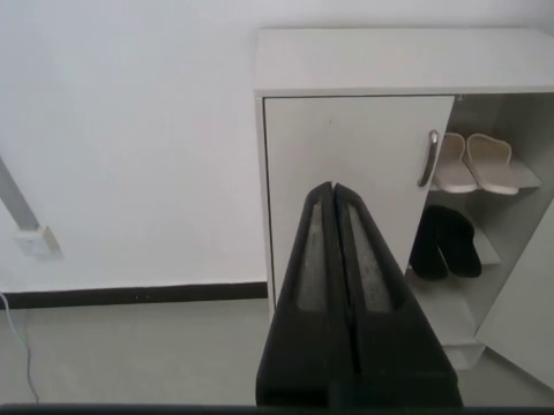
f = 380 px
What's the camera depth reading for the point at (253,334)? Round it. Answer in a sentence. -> The depth is 104 centimetres.
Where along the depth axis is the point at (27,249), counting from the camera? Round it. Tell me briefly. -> Around 96 centimetres.
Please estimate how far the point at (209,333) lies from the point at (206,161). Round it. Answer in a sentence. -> I get 50 centimetres.
